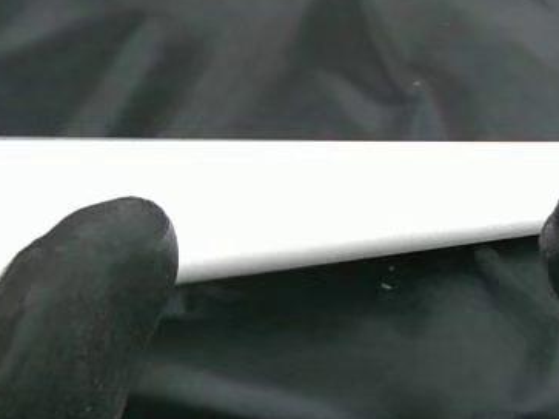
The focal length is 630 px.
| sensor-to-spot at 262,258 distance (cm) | 12.0 |
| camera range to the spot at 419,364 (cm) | 13.8 |
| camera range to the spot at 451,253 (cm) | 15.3 |
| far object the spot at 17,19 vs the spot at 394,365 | spot at 17,19 |
